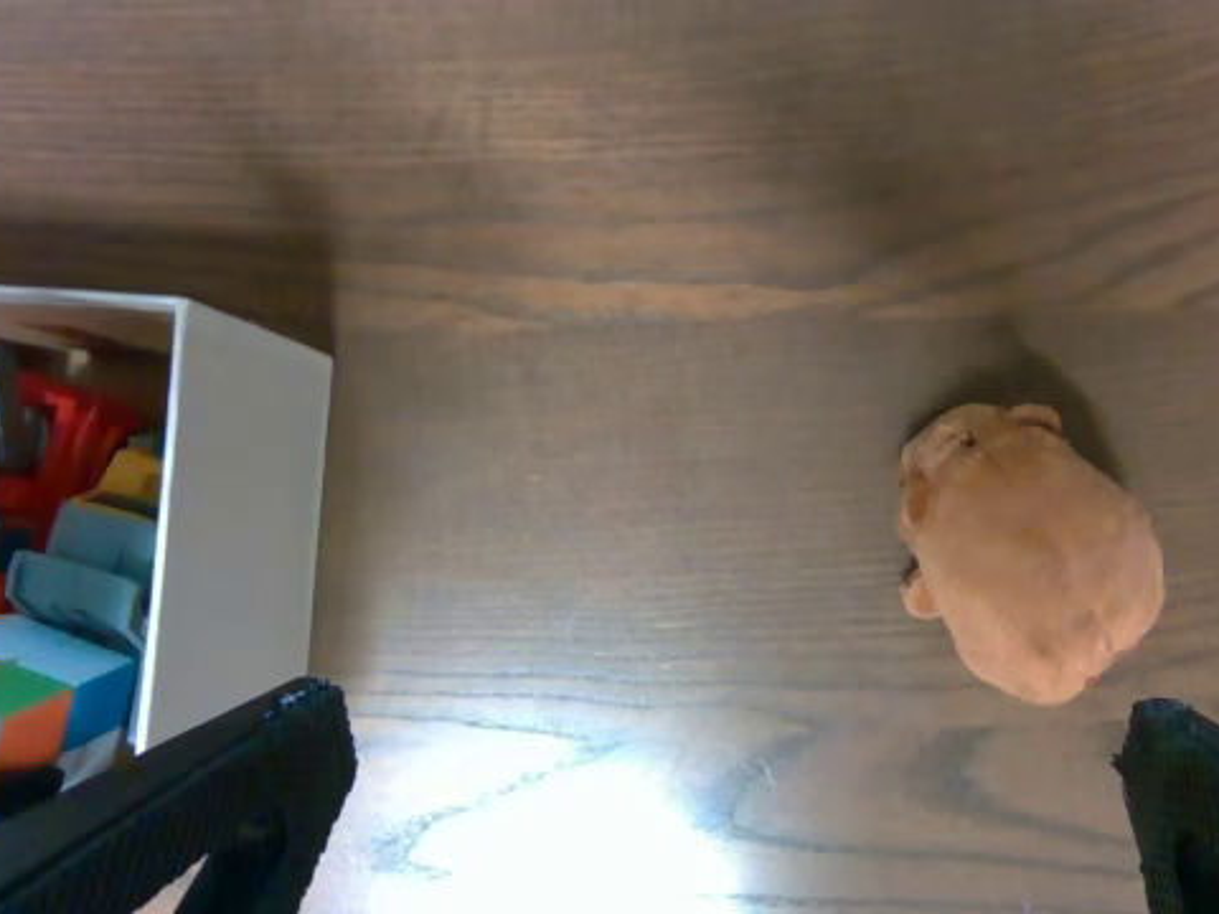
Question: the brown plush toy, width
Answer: 10.6 cm, roughly.

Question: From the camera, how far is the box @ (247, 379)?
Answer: That's 29.9 cm.

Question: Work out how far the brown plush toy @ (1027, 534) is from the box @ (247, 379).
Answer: roughly 28.4 cm

